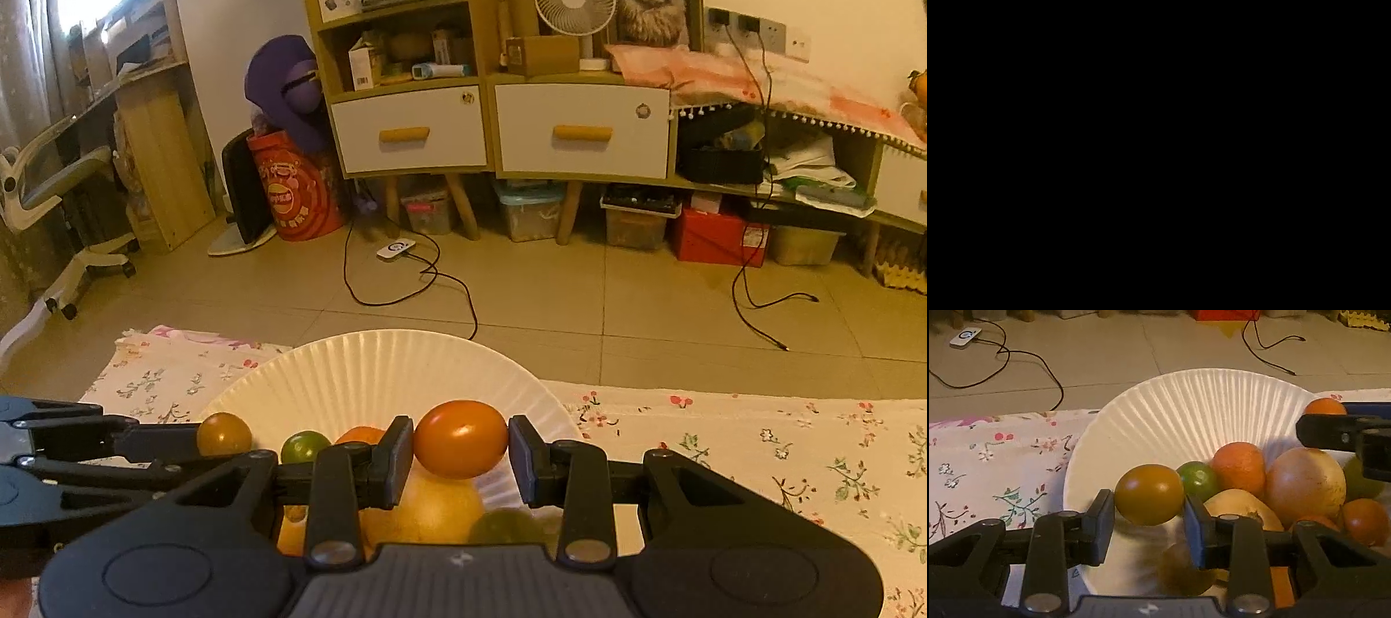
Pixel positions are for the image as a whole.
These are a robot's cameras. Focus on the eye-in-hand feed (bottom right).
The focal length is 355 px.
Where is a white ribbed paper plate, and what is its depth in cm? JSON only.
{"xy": [1197, 407], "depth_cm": 23.7}
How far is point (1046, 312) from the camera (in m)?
1.010
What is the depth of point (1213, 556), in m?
0.099
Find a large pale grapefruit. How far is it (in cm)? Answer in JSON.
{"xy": [1306, 488], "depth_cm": 17.9}
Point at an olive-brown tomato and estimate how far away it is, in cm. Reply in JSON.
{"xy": [1149, 494], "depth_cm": 14.5}
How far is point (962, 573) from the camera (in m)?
0.064
